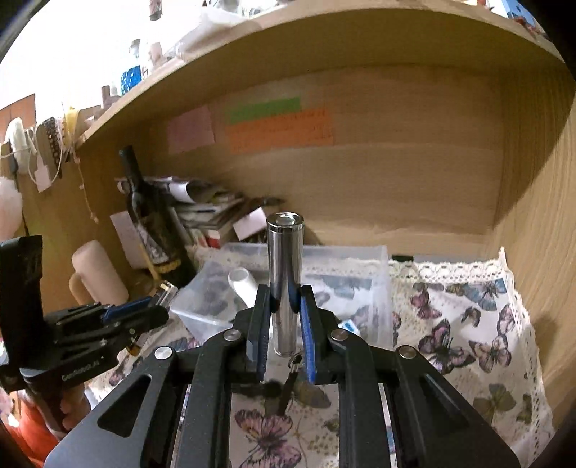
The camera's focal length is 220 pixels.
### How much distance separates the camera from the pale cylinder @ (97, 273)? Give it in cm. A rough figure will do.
I'd say 32 centimeters.

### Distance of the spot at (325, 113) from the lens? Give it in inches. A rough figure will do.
Approximately 12 inches.

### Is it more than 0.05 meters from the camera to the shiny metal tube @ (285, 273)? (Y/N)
Y

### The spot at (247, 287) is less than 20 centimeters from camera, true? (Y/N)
N

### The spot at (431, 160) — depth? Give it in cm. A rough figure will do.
It's roughly 28 centimeters from the lens.

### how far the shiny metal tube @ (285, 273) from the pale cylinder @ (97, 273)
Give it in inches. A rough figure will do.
It's about 17 inches.

